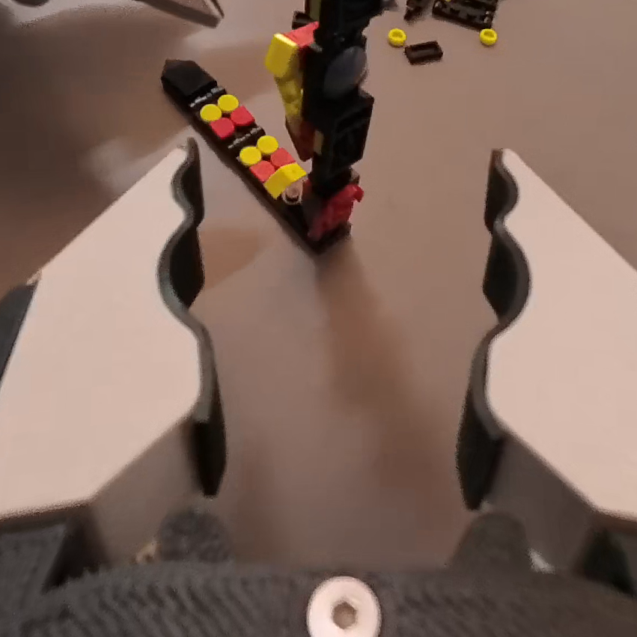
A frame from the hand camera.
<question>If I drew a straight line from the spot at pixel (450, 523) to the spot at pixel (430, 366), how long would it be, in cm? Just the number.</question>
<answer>4.7</answer>
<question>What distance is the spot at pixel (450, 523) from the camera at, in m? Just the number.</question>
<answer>0.197</answer>
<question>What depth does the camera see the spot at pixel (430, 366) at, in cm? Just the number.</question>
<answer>21.1</answer>
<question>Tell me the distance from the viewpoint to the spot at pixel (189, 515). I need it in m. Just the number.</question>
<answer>0.066</answer>
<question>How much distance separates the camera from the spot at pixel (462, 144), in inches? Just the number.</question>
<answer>9.4</answer>
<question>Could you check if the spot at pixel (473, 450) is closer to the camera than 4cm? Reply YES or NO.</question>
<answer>NO.</answer>
